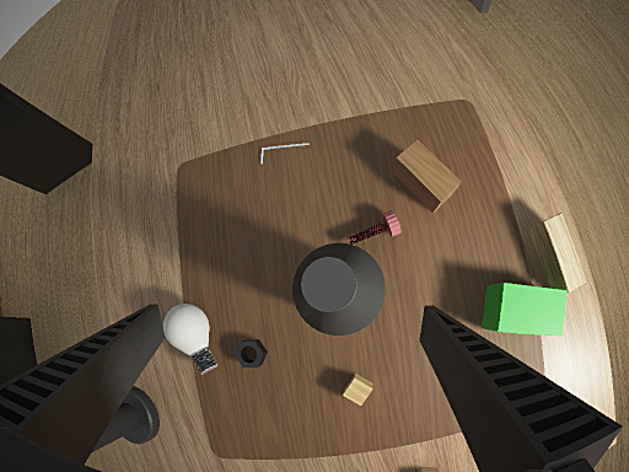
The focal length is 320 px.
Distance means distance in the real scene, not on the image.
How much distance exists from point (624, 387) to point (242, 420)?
1548 mm

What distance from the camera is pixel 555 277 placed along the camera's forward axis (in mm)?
295

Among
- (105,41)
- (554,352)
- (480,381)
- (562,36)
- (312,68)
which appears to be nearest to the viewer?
(480,381)

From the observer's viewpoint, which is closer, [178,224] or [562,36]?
[178,224]

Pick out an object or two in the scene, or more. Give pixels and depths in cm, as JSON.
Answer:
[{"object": "block", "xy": [358, 390], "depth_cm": 31.1}, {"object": "hex key", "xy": [280, 146], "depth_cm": 41.0}, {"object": "bolt", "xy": [387, 225], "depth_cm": 34.8}, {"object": "bottle", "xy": [338, 289], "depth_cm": 16.7}, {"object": "nut", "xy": [245, 357], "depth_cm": 35.5}, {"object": "bulb", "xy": [189, 334], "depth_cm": 32.7}]

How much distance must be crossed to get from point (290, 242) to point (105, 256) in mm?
313

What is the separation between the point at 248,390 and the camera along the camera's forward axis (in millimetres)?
352

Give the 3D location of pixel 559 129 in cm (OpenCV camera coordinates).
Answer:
(109.1, -47.3, 104.9)

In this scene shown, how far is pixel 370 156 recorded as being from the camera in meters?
0.389

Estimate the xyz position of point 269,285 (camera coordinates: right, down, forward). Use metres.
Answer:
(-0.054, 0.060, 0.376)

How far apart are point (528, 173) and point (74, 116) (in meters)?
2.374

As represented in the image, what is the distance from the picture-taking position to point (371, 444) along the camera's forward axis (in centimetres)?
31.5

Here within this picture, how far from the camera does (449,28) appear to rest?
0.416 m

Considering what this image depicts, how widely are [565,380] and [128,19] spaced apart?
45.07 inches

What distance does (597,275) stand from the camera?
2.965ft

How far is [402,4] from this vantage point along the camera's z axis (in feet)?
1.450

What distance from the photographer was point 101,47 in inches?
67.59

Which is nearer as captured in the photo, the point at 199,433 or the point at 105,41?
the point at 199,433
